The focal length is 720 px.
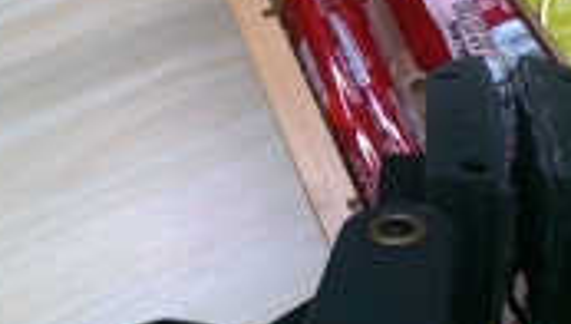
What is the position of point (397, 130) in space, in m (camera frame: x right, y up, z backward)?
(0.030, 0.008, -0.193)

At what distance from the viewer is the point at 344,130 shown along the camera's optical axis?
0.647ft

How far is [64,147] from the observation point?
31.1 cm

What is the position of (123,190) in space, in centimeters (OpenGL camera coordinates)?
(-5.9, -1.0, -29.5)

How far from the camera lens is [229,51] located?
0.31 metres

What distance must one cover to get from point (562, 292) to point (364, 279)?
1.06 inches

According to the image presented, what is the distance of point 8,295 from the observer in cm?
28.7

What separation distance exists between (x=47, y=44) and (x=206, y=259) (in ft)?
0.43

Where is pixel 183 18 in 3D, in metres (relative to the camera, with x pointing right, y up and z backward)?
(-0.044, 0.064, -0.327)

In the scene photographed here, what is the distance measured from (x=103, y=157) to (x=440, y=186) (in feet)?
0.80

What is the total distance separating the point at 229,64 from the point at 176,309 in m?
0.10

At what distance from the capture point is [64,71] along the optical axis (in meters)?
0.33

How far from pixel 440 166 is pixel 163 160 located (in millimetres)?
228

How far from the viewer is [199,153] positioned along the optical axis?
294 mm

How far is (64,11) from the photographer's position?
0.34 metres

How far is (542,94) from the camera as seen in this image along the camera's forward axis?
9.1cm

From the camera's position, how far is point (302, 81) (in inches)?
8.18

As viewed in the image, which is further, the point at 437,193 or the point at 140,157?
the point at 140,157

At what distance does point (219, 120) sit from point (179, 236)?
49mm
